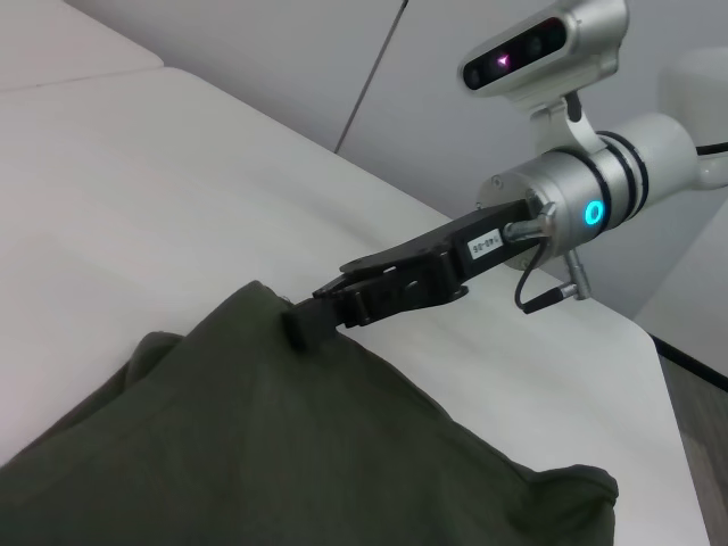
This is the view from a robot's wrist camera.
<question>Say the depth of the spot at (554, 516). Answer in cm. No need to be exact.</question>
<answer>35</answer>
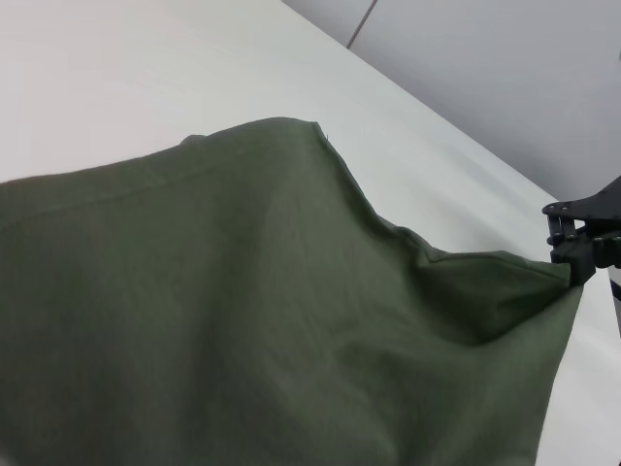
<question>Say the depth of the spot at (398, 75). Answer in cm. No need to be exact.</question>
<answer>78</answer>
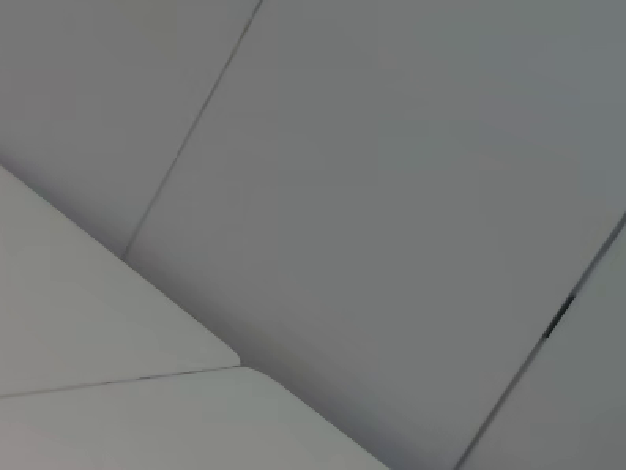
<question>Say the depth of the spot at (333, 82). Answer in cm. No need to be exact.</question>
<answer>89</answer>
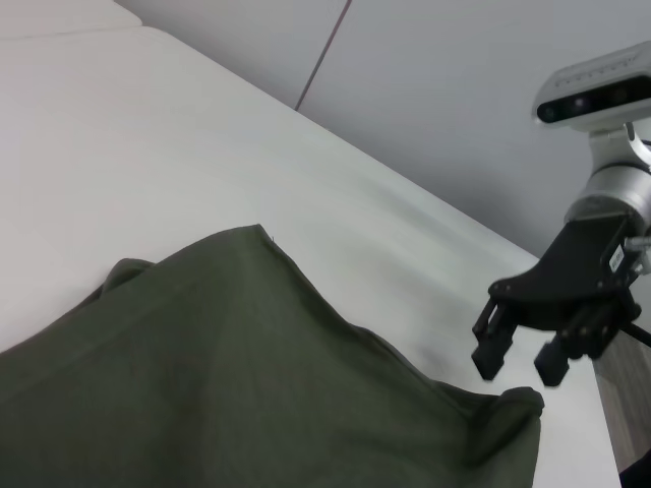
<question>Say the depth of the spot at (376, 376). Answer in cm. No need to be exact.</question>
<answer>35</answer>
